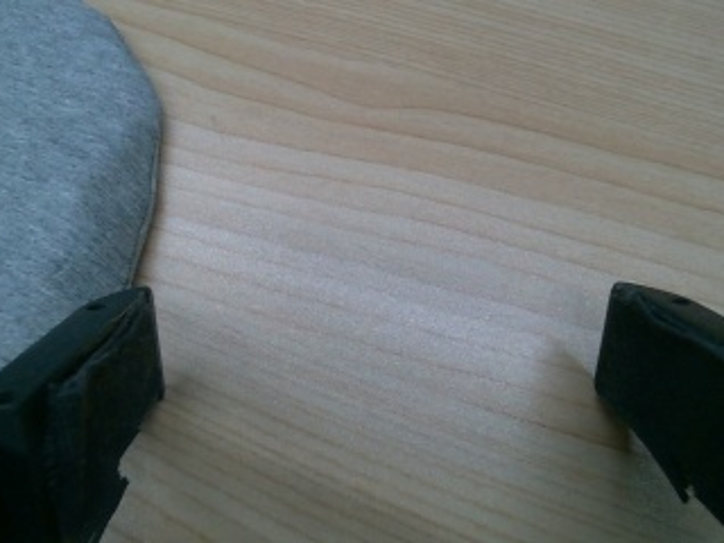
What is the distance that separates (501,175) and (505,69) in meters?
0.039

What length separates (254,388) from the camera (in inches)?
3.89

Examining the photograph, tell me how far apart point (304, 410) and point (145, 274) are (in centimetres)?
4.8

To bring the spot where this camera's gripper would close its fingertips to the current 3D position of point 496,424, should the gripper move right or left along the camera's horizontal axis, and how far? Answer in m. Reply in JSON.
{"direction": "right", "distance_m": 0.023}

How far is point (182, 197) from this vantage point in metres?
0.118

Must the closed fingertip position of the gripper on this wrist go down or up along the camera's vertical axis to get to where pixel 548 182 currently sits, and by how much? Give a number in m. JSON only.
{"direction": "up", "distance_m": 0.029}

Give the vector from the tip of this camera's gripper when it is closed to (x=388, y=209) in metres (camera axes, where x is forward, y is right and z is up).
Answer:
(0.007, 0.003, 0.021)

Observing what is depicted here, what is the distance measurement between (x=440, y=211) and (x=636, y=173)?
0.052 metres

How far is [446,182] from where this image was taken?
124 mm

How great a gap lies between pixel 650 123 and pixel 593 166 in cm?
2.3

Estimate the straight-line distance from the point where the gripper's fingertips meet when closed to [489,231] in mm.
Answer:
32

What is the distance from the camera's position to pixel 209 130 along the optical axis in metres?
0.129

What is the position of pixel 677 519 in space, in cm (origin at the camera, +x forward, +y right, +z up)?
(9.3, 5.8, -4.5)

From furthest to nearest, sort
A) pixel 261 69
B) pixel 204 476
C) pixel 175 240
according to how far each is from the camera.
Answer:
1. pixel 261 69
2. pixel 175 240
3. pixel 204 476

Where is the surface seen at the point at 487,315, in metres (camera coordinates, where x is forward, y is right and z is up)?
(0.108, 0.027, -0.010)

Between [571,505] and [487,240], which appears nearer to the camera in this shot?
[571,505]

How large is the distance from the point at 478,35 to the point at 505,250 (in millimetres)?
74

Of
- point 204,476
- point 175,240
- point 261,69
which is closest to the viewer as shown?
point 204,476

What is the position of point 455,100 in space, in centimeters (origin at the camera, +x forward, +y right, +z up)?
(13.7, 2.6, 4.7)

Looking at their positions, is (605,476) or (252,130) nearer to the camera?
(605,476)

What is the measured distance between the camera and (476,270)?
113 mm

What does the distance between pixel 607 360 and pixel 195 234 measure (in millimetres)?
89

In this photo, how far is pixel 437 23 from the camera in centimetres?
15.1

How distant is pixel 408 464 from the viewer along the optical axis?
9.4cm

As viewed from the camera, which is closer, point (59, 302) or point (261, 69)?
point (59, 302)

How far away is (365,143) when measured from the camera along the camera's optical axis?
12.8 centimetres

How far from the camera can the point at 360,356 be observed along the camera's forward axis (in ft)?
0.337
